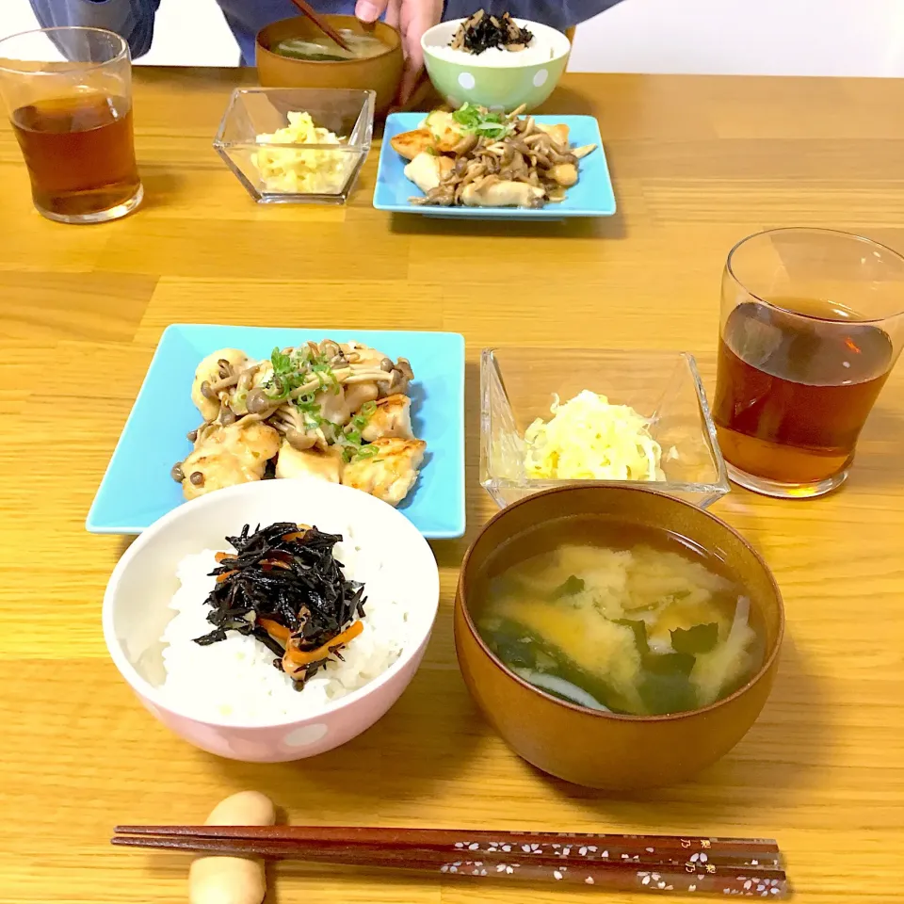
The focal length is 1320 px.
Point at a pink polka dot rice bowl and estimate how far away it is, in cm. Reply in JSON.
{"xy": [247, 673], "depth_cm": 47.0}
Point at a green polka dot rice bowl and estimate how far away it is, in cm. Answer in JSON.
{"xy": [496, 68], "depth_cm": 86.2}
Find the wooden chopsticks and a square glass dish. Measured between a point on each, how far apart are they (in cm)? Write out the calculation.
Wooden chopsticks: pixel (498, 854), depth ≈ 44.6 cm
Square glass dish: pixel (621, 385), depth ≈ 61.6 cm
Gap across the image ≈ 17.8 cm
Depth gap = 61.6 - 44.6 = 17.0 cm
Straight-line distance = √(gap across the image² + depth gap²) = √(17.8² + 17.0²) = 24.6 cm
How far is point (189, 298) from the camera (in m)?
0.726
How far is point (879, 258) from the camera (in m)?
0.591
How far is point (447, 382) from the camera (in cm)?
63.2
